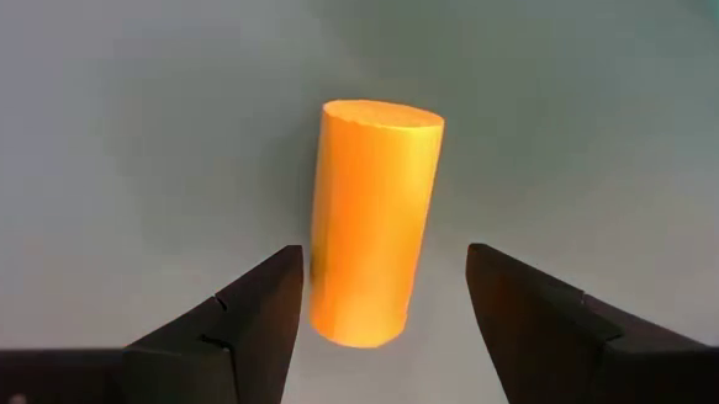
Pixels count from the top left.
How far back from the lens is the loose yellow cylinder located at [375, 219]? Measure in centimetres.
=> About 9.5 cm
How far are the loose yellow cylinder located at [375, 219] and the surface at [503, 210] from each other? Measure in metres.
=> About 0.050 m
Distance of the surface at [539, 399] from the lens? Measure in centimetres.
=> About 7.5 cm
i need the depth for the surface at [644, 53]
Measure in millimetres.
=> About 106 mm
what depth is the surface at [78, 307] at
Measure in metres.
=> About 0.144 m
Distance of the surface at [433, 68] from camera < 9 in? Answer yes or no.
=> Yes
